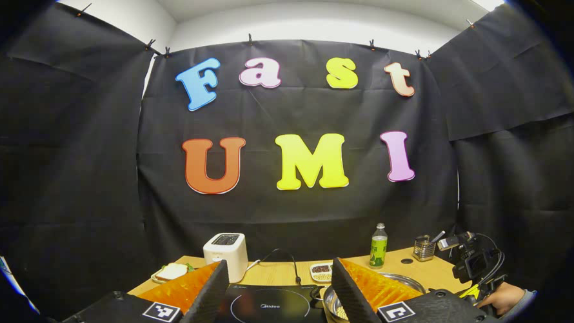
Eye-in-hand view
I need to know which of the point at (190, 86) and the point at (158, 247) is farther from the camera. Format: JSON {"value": "point at (190, 86)"}
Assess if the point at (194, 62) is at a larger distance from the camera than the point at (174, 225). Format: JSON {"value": true}
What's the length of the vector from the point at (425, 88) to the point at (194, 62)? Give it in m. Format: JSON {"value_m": 1.601}
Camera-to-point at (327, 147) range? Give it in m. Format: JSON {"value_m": 1.059}
